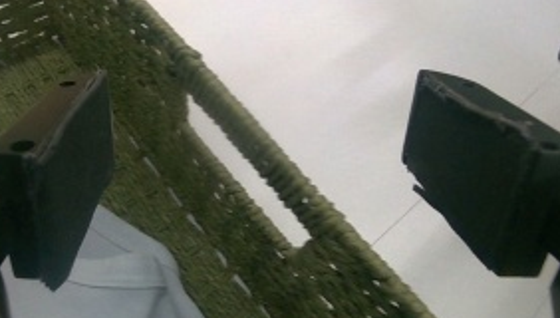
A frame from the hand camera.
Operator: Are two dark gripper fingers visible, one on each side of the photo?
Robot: Yes, they are.
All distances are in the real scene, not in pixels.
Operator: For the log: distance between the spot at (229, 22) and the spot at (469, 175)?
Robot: The segment joining the spot at (229, 22) and the spot at (469, 175) has a length of 288 millimeters.
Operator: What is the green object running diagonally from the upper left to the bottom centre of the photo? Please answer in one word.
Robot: Basket
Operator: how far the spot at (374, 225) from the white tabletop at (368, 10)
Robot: The estimated distance from the white tabletop at (368, 10) to the spot at (374, 225) is 209 millimeters.
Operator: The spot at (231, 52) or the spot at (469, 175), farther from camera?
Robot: Checking the spot at (231, 52) against the spot at (469, 175), the farther from the camera turns out to be the spot at (231, 52).
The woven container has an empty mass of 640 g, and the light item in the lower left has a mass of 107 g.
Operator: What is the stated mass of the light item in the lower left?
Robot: The stated mass of the light item in the lower left is 107 g.
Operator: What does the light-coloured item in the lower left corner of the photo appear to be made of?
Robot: It appears to be made of fabric.
